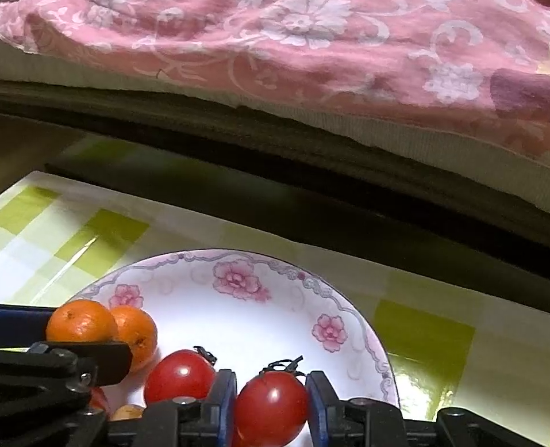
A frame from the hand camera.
- What's the distance to the small red tomato near (270, 408) from the camera position?
- 4.8 inches
- Distance of the spot at (241, 38) from the lens?
- 7.7 inches
- Say whether the plate near (234, 279) is located less than 4 inches from the camera that shot this. True or false?
- false
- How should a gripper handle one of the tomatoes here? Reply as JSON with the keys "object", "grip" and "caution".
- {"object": "tomato", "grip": "close the jaws gently on opposite sides of the fruit", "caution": "use light force so the skin doesn't split, and avoid pulling on the green stem"}
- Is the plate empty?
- No, there's fruit on it.
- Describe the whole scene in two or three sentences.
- A white plate with pink flowers and a patterned rim sits on a green and white checked surface, holding small red tomatoes and orange citrus-like fruits. Dark gripper parts reach in from the bottom of the view, with the jaws on either side of one of the tomatoes. Behind the plate is a dark gap, and beyond it a padded edge covered with pink floral fabric.
